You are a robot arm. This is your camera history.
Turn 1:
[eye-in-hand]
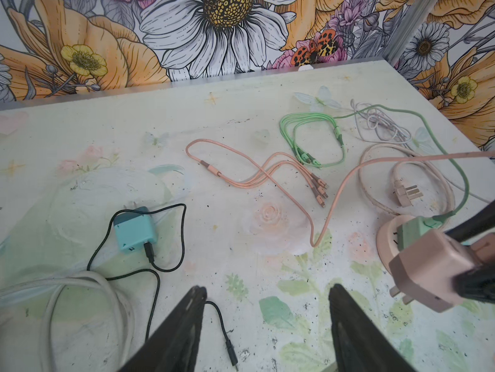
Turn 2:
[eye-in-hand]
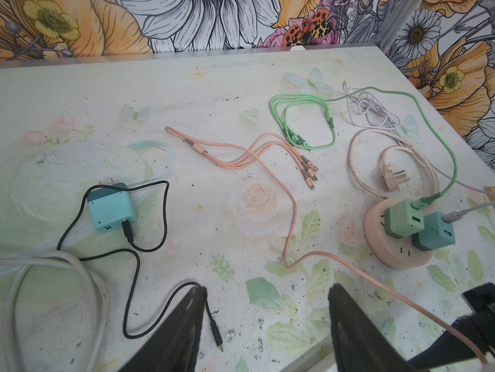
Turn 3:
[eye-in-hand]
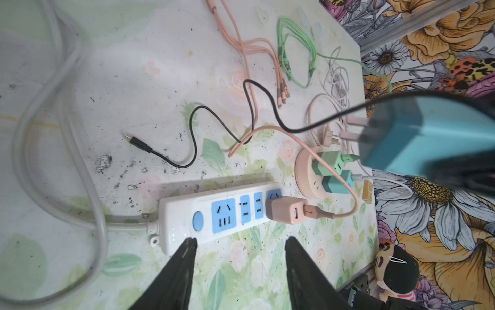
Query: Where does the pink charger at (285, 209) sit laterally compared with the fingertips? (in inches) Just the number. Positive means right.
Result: +2.3
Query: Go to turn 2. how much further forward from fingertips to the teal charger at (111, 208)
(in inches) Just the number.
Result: 5.8
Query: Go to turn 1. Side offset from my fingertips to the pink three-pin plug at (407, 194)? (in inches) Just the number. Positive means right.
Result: +10.0
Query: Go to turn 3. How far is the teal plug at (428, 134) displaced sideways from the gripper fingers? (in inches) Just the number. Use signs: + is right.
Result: +3.6
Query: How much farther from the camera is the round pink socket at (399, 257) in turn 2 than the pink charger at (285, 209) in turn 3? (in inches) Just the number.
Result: 2.9
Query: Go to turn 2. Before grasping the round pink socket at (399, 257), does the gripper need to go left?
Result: no
